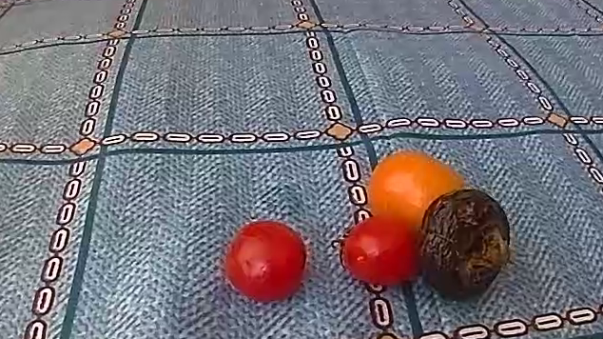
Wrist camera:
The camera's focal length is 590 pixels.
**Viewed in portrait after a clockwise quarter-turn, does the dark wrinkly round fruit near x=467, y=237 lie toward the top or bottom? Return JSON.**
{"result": "bottom"}

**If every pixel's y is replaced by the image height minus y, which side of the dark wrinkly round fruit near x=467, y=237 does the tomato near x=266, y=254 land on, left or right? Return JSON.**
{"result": "left"}

